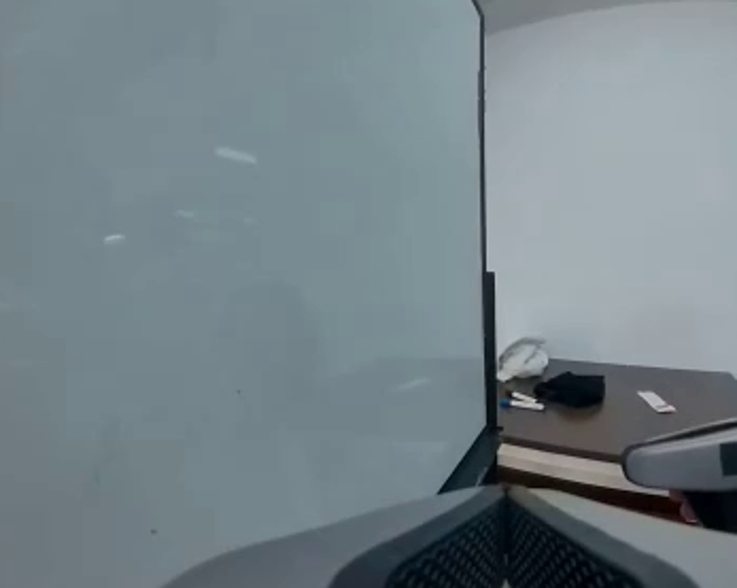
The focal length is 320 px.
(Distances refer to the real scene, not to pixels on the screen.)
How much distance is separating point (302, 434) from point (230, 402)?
66 mm

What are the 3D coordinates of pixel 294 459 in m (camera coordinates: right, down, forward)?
(-0.060, 0.117, 0.227)

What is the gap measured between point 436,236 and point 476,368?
26.5cm

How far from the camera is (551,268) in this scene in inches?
49.61

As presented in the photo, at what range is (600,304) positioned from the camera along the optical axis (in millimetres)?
1100

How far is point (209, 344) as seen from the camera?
0.622 feet

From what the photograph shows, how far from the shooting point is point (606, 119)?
1052 mm

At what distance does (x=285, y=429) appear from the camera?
225 millimetres

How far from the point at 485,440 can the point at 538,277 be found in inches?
39.74

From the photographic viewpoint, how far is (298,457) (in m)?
0.231

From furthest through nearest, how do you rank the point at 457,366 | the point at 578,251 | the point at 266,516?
the point at 578,251, the point at 457,366, the point at 266,516

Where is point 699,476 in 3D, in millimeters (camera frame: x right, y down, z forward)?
(169, 100, 91)

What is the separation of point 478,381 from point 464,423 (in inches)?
3.96

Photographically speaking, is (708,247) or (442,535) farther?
(708,247)

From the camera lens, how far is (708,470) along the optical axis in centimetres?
8.8

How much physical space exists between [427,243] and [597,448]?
0.603 metres

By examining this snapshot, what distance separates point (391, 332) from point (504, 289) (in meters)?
1.253

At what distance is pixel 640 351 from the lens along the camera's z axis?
972 mm

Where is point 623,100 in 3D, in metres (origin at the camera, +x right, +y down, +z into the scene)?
(0.997, -0.901, 0.990)

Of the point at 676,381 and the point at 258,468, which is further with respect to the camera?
the point at 676,381

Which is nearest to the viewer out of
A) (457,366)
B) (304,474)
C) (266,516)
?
(266,516)

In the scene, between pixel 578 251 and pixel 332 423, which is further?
pixel 578 251

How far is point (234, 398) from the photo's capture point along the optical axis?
19.8 cm
